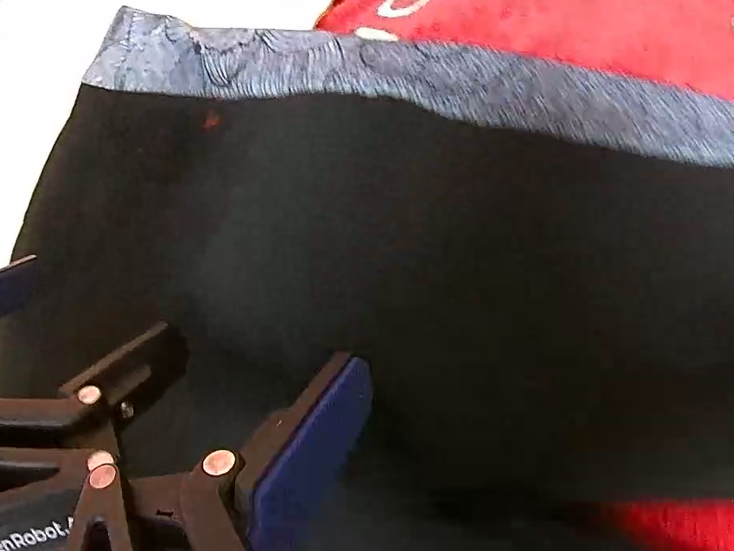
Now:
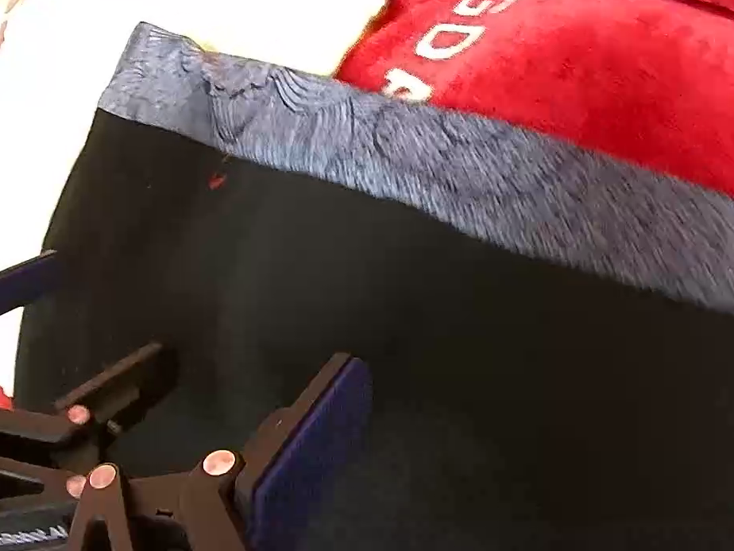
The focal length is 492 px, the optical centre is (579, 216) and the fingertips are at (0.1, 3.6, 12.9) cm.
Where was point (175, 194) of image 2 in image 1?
[167, 152]
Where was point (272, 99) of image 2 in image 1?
[261, 50]
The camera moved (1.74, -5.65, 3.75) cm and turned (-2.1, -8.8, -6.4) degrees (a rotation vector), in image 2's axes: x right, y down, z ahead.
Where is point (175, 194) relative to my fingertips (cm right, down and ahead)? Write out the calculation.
Match in image 1: (167, 152)
Lens distortion: large, but it has little effect on this depth
With the camera's turn undone = (167, 152) rotated by (2.1, 8.8, 6.4) degrees = (289, 104)
Shift in x = 289 - 175 = 114 px
Pixels from centre = 289 - 579 = -290 px
Depth = (focal length · move right - pixels from centre · move ahead) / shift = (492 · 1.74 - (-290) · 3.75) / 114 = (856.08 - (-1087.5)) / 114 = 1943.58 / 114 = 17.0 cm
Right of the camera ≈ -18.7 cm
Down from the camera ≈ -1.0 cm
Offset = (right, down, depth) - fingertips = (-18.7, -1.0, 17.0) - (0.1, 3.6, 12.9) = (-18.8, -4.6, 4.1) cm
Between the fingers? no
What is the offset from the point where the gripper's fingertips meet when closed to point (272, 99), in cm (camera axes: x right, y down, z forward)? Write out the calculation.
Match in image 1: (261, 50)
Lens distortion: too large to triangulate
Depth by eye ≈ 17.9 cm
Right of the camera ≈ -13.4 cm
Down from the camera ≈ -5.1 cm
Offset = (right, down, depth) - fingertips = (-13.4, -5.1, 17.9) - (0.1, 3.6, 12.9) = (-13.5, -8.7, 5.0) cm
Between the fingers? no
